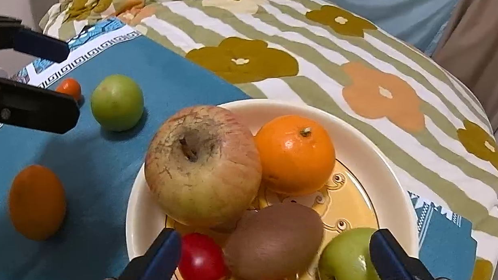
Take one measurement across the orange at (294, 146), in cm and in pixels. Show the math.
True size ~ 5.6 cm
Endpoints: (289, 115), (303, 194)
Size in the image = sqrt((303 - 289)**2 + (194 - 115)**2) = 80 px
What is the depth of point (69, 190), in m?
0.16
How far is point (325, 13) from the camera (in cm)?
89.4
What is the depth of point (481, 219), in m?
0.42
